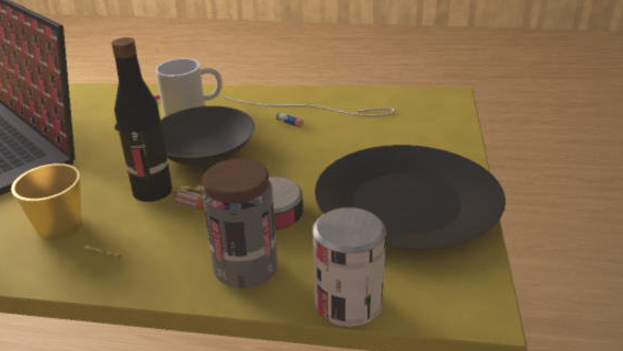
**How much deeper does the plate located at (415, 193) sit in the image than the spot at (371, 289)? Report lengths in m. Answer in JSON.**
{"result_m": 0.229}

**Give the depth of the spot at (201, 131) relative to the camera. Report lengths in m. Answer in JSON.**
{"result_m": 1.032}

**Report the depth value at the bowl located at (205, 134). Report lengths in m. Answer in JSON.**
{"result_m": 1.030}

